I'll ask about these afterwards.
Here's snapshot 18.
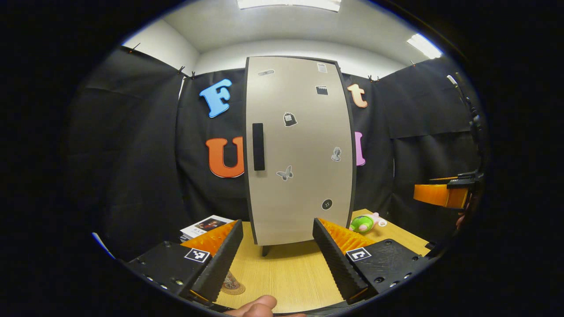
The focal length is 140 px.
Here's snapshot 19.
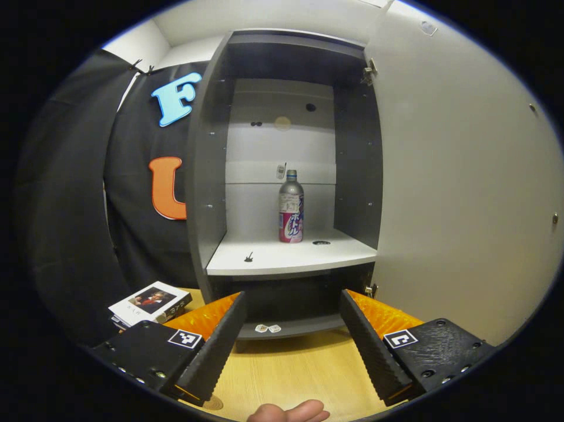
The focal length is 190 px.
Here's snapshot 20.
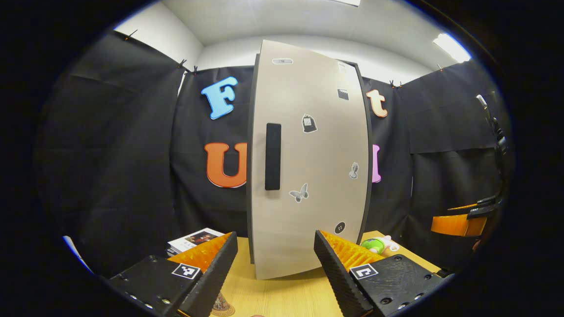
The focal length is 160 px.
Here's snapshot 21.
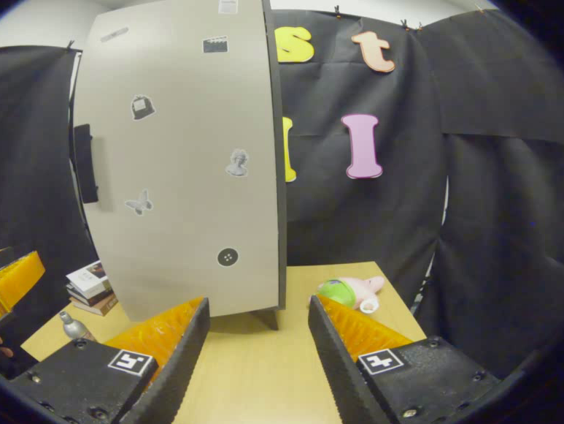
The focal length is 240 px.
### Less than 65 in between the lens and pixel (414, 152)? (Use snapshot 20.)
yes

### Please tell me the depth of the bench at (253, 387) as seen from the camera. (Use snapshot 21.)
about 15.2 in

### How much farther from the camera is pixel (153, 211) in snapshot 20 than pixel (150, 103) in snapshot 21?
13.8 in

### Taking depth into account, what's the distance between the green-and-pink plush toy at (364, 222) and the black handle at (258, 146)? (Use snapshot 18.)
about 24.3 in

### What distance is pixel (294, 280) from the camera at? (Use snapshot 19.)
about 23.2 in

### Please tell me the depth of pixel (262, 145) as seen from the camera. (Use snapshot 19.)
about 21.5 in

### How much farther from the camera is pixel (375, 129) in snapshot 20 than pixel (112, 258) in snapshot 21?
22.8 in

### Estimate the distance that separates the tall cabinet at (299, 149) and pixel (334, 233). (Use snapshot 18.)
about 13.7 in

